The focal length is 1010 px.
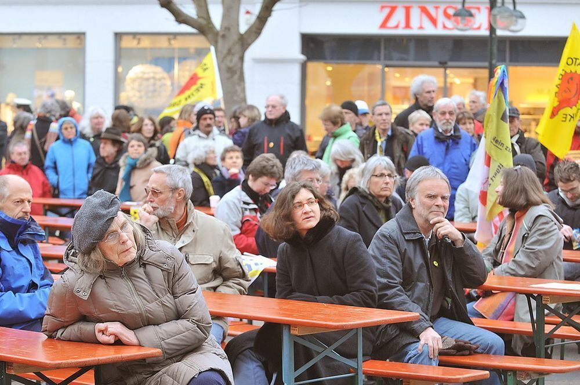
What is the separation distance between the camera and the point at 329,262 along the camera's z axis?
626 cm

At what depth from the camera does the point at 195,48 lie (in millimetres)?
22297

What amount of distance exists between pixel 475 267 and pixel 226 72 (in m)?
10.6

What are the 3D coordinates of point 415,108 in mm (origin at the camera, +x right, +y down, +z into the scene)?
(1669, -1114, 13375)

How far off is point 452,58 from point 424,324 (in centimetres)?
1594

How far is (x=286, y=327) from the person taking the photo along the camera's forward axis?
5.62 metres

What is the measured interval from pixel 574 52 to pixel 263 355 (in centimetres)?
598

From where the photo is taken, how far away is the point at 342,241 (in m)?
6.23

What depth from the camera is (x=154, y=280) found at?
17.2 ft

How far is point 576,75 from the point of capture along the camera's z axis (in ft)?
34.9

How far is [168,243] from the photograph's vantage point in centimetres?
545

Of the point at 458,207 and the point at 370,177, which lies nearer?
the point at 370,177

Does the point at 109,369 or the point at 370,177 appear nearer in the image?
the point at 109,369

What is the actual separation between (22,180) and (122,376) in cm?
186

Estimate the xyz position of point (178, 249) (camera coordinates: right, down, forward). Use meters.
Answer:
(-0.75, 0.38, 6.82)

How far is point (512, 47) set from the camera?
21.5m

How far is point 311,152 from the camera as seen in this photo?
70.4ft

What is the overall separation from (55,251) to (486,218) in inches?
151

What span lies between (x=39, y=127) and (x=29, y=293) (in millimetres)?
8809

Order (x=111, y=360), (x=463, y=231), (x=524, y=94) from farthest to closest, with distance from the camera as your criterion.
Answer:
(x=524, y=94) > (x=463, y=231) > (x=111, y=360)

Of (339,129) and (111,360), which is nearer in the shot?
(111,360)

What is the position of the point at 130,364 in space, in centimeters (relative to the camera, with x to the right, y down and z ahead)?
(-84, 90, 526)

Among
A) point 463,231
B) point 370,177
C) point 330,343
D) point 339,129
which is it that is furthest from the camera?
point 339,129
